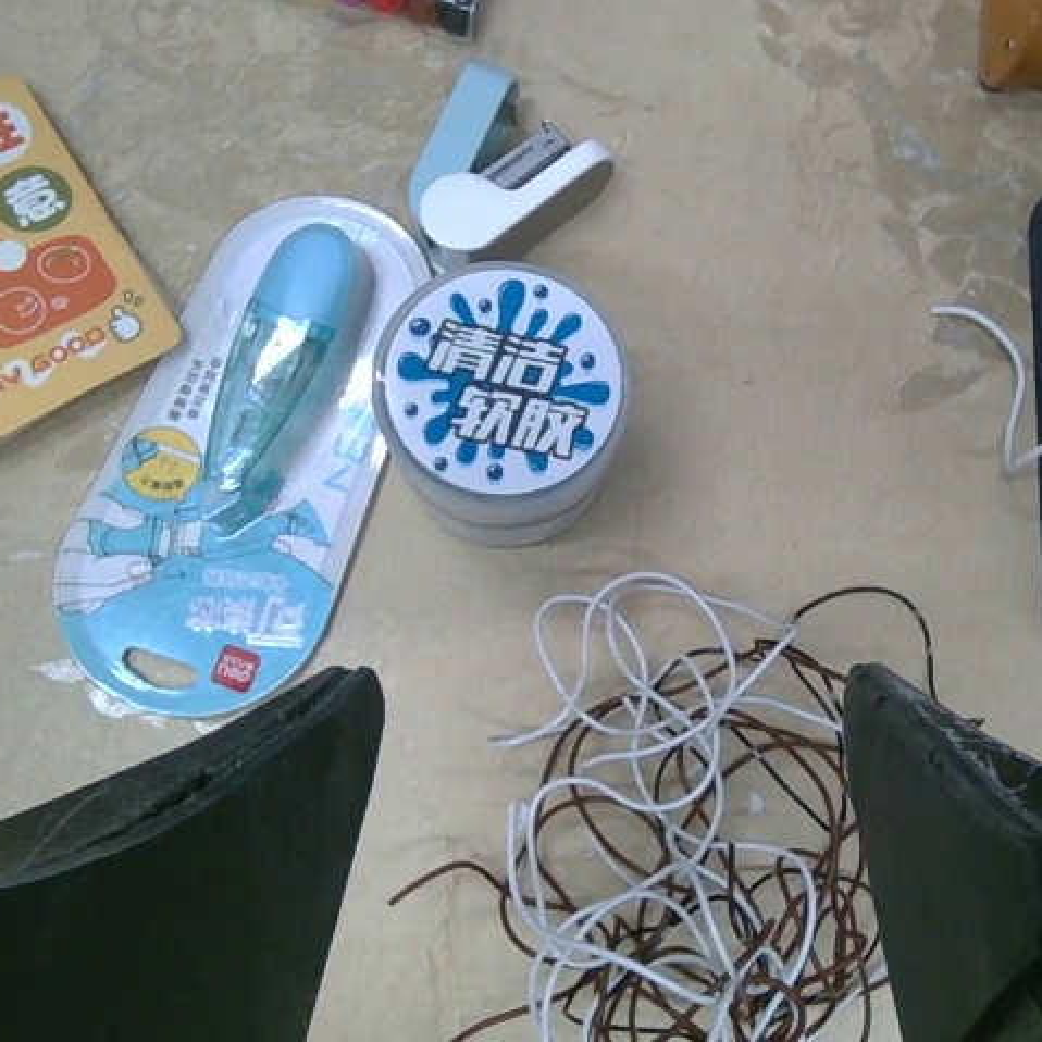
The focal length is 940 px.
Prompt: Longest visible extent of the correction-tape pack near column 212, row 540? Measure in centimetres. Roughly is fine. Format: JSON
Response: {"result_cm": 17}

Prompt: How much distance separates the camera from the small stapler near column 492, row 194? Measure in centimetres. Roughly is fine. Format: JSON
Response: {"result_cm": 28}

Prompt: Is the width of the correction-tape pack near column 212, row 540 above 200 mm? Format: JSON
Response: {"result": false}

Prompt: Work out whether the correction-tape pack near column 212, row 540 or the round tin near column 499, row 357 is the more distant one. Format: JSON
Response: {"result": "correction-tape pack"}

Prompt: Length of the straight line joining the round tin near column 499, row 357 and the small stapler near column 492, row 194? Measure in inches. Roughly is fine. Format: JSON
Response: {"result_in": 3}

